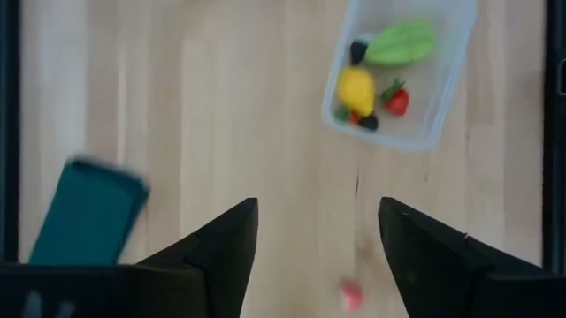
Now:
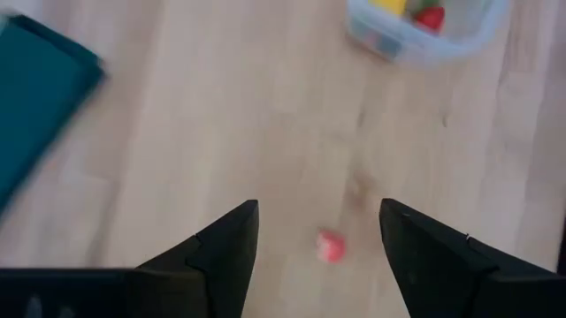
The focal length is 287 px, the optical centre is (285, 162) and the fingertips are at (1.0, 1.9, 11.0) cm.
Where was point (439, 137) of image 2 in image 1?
[424, 191]
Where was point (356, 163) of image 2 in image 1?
[360, 223]
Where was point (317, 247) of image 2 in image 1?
[339, 297]
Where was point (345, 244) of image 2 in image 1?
[362, 292]
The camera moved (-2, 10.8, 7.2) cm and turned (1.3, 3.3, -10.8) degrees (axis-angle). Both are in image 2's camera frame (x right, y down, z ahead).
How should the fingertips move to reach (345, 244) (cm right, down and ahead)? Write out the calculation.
Match in image 1: (362, 292)
Lens distortion: small
Corrected for the turn = (362, 292) rotated by (-1.3, -3.3, 10.8) degrees = (319, 309)
Parallax in y = 309 - 244 = 65 px
Pixels from centre = 309 - 162 = 147 px
Depth = (focal length * move down - pixels from centre * move ahead) / parallax = (287 * 10.8 - 147 * 7.2) / 65 = (3099.6 - 1058.4) / 65 = 2041.2 / 65 = 31.4 cm
Right of the camera = (x - centre x) * depth / focal length = (345 - 285) * 31.4 / 287 = 6.6 cm
Down from the camera = (y - centre y) * depth / focal length = (244 - 162) * 31.4 / 287 = 9.0 cm
From the fingertips = (right, down, depth) - fingertips = (6.6, 9.0, 31.4) - (1.0, 1.9, 11.0) = (5.6, 7.1, 20.4) cm
Would closing now pinch that exact spot? no
